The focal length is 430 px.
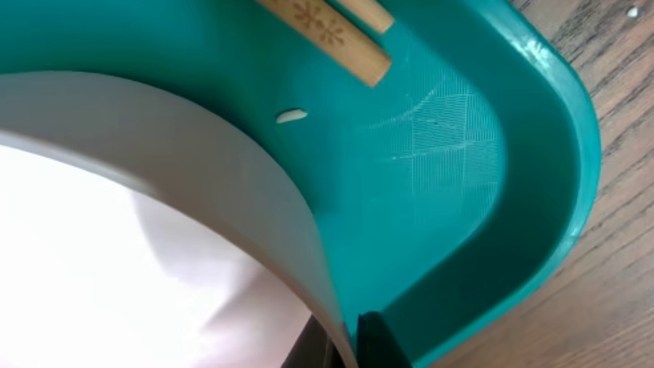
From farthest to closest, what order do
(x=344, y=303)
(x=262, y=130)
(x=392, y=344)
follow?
(x=344, y=303), (x=262, y=130), (x=392, y=344)

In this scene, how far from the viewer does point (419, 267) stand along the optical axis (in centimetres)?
12.2

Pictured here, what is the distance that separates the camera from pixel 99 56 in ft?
0.283

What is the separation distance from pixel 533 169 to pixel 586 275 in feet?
0.188

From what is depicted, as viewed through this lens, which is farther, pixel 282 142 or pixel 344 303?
pixel 344 303

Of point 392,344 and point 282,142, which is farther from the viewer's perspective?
point 282,142

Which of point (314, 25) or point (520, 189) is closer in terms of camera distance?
point (314, 25)

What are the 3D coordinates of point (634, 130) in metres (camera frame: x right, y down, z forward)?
(0.073, -0.013, 0.098)

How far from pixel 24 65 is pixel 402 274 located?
10.2 centimetres

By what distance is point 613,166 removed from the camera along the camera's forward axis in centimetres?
10.4

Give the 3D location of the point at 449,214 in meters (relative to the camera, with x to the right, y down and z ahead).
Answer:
(0.032, 0.008, 0.110)

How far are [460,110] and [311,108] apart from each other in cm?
3.2

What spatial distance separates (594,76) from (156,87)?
93 millimetres

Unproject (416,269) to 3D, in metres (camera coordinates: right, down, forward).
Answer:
(0.026, 0.024, 0.122)

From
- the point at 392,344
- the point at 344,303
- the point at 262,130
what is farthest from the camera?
the point at 344,303

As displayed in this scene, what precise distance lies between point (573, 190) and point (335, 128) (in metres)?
0.050

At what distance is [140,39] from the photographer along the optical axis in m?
0.084

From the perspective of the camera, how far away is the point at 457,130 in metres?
0.096

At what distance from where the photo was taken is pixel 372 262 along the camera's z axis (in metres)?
0.121

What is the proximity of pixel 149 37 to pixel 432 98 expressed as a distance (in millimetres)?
58

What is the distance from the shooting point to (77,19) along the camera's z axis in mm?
82

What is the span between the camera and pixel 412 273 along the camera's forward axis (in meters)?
0.123

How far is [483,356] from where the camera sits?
0.151 meters
